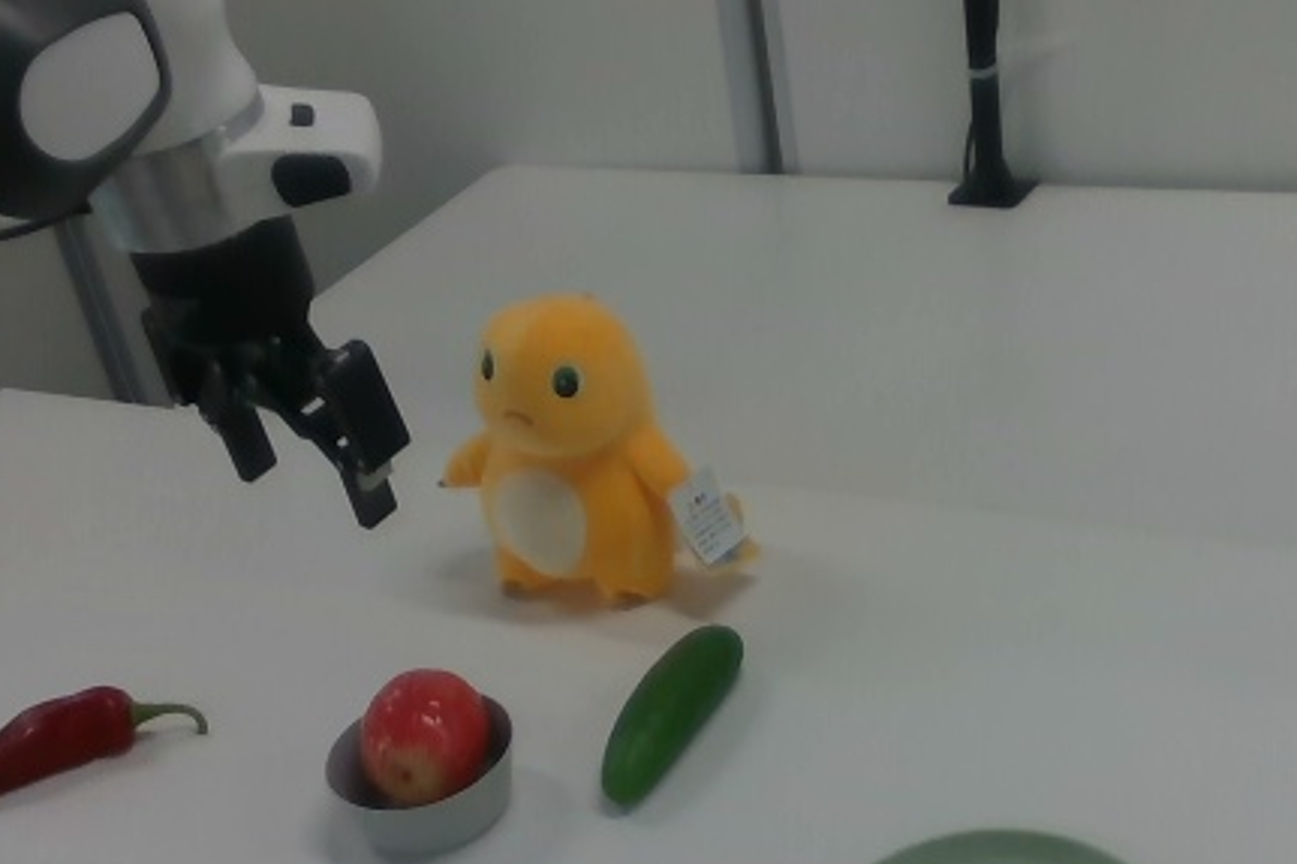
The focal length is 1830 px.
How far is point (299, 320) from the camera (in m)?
0.856
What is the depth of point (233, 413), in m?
0.944
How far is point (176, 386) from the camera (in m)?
0.938
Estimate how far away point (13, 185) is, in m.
0.691
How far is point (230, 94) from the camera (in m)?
0.786
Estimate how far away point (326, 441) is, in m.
0.879
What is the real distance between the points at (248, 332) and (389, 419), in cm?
7.7
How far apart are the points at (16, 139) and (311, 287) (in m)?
0.198
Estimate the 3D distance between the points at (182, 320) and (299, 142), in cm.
10.5
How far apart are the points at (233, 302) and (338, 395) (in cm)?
6.2
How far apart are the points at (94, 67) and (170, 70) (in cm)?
5.8
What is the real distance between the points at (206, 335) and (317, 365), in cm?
5.2
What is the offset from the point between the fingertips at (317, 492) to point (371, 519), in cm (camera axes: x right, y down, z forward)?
3.5, 1.5, -3.3
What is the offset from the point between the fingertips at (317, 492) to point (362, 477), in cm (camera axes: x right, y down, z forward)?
3.4, -0.5, -5.5
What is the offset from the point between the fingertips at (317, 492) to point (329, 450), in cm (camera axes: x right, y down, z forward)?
2.0, -1.8, -6.3
